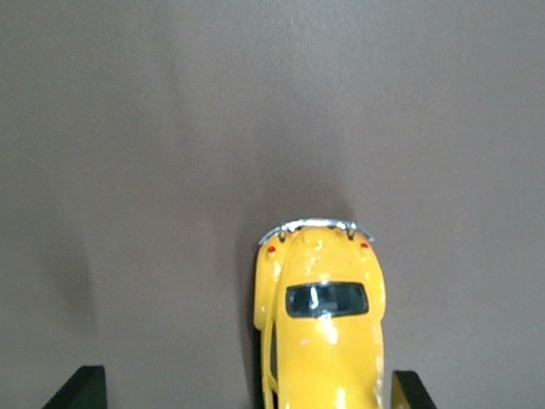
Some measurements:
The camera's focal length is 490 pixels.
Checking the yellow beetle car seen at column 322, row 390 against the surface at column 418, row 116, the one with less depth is the yellow beetle car seen at column 322, row 390.
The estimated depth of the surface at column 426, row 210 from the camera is 18.7 cm.
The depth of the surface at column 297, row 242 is 17.0 cm.
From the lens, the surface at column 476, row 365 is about 19.3 cm away.
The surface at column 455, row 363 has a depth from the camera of 19.2 cm.
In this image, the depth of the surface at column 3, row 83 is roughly 17.3 cm.
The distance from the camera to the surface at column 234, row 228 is 18.2 cm.
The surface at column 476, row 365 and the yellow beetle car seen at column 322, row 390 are 7.7 cm apart.
